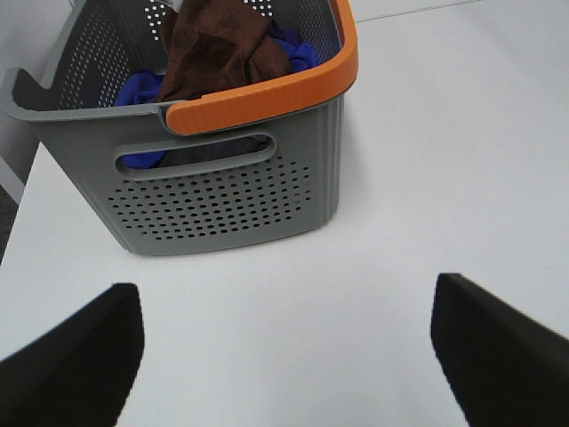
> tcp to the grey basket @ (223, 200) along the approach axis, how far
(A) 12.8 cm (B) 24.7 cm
(B) 24.7 cm
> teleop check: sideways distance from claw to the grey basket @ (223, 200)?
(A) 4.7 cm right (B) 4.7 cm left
(B) 4.7 cm left
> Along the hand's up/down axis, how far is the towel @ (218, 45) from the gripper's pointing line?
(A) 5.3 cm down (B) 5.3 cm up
(B) 5.3 cm up
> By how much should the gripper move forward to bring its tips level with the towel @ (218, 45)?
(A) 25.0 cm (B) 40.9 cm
(B) 40.9 cm
